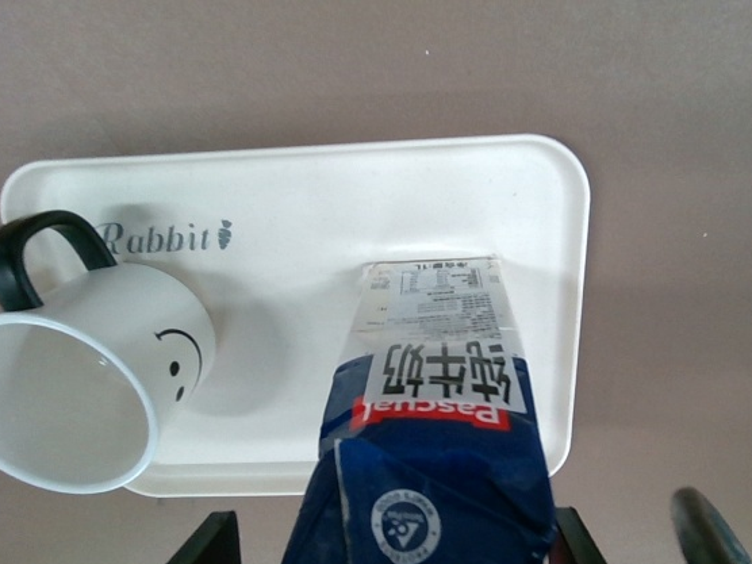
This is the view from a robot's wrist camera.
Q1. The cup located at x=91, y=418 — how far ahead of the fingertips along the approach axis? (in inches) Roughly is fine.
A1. roughly 4 inches

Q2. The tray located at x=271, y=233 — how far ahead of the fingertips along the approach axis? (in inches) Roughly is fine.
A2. roughly 5 inches

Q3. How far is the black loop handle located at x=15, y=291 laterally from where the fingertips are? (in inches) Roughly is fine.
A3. 6 inches left

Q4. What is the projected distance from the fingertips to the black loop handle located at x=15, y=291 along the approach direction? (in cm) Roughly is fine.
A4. roughly 7 centimeters

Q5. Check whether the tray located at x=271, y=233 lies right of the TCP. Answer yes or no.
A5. no

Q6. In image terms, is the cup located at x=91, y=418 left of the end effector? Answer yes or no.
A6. yes

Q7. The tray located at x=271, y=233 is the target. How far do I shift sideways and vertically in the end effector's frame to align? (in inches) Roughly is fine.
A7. 3 inches left, then 4 inches up

